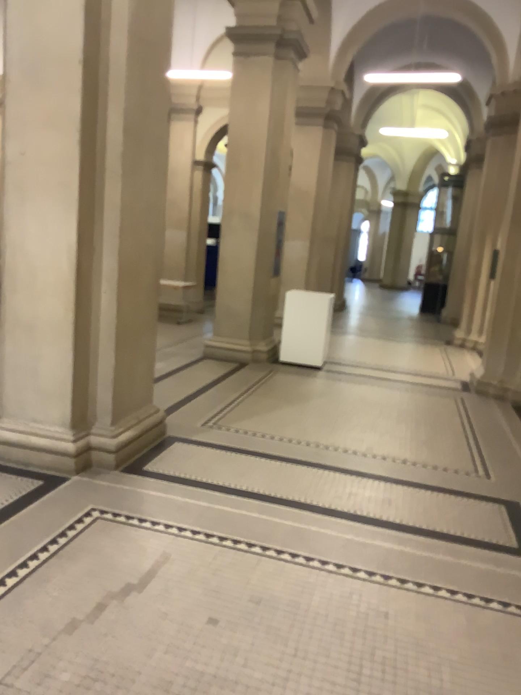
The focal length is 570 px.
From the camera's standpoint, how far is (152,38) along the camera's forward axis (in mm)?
3602

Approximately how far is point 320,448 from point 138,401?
148 cm

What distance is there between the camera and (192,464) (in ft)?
13.3

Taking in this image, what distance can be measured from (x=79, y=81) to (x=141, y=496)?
2.56 m

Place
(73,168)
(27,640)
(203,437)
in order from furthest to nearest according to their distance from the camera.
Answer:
(203,437) → (73,168) → (27,640)

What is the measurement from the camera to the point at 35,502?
3279 millimetres

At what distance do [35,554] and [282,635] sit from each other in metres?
1.26

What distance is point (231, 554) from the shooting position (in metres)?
2.94

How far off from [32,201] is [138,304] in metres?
1.00

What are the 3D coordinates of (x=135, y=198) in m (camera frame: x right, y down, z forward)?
(-0.86, -0.98, 3.93)

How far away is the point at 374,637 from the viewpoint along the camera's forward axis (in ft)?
7.89

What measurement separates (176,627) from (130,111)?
120 inches

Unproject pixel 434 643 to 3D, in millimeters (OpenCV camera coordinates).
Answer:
(737, 1280, 2398)

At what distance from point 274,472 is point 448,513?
1186 millimetres

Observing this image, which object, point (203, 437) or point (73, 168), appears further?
point (203, 437)

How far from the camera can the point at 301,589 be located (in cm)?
270

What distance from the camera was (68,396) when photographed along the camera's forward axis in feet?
12.3

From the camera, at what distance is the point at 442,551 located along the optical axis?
316cm

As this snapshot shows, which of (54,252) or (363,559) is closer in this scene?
(363,559)

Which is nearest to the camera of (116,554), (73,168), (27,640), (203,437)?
(27,640)

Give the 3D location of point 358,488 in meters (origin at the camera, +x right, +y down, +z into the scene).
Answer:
(0.68, 1.02, 3.89)

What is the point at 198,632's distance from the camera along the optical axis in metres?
2.33

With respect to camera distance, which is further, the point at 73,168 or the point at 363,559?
the point at 73,168
